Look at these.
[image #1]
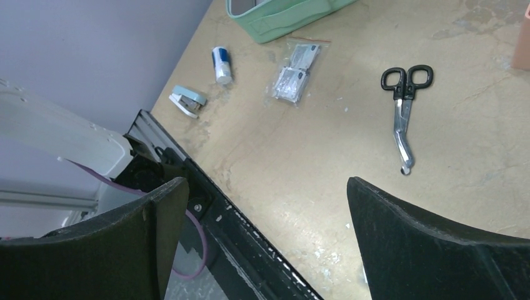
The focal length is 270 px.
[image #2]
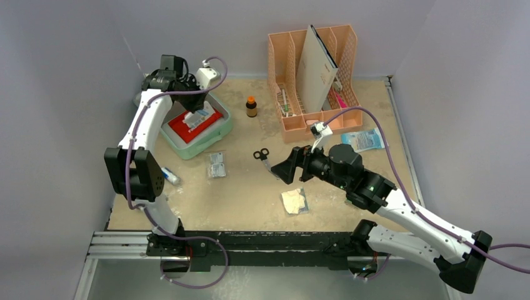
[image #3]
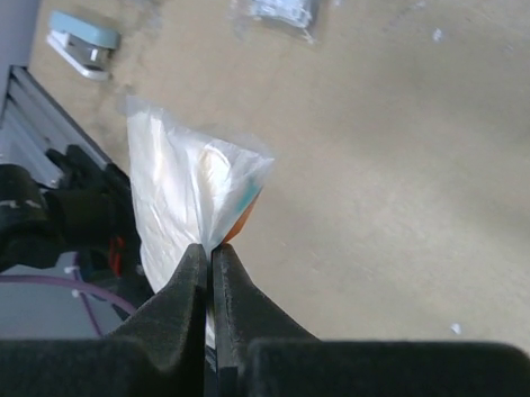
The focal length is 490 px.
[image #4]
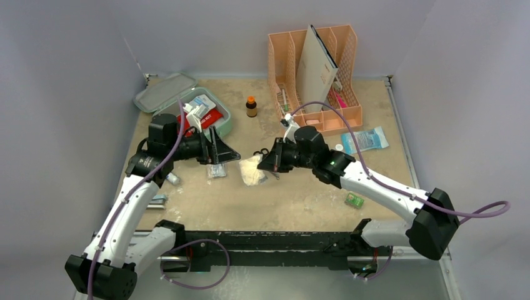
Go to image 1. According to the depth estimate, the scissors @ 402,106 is 35.2 cm from the camera.
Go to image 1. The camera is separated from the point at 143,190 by 46.2 cm.
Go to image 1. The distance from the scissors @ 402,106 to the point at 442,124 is 5.2 cm.
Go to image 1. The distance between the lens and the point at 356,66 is 40.5 cm.
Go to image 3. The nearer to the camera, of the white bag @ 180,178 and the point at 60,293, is the white bag @ 180,178.
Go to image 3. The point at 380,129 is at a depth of 30.8 cm.
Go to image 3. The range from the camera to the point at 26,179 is 41.1 cm.
